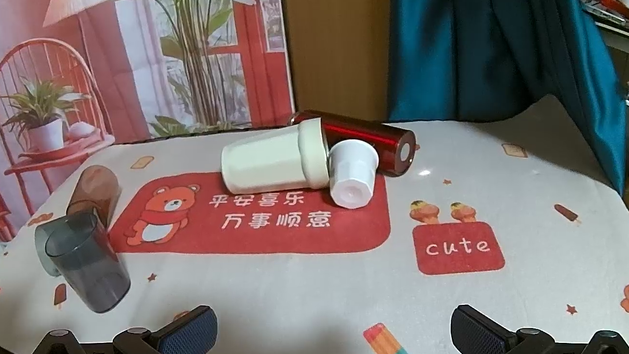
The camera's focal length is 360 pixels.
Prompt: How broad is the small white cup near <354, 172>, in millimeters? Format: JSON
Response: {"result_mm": 53}

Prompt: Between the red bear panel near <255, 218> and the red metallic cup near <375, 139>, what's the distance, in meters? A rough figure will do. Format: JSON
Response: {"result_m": 0.18}

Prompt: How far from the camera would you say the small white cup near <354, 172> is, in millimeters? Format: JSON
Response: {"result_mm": 404}

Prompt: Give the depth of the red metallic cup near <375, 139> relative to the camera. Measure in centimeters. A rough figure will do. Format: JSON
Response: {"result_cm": 45}

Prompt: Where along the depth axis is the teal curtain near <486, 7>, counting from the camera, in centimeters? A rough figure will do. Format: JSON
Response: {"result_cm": 42}

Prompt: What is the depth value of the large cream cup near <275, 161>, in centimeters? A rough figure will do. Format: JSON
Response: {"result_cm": 42}

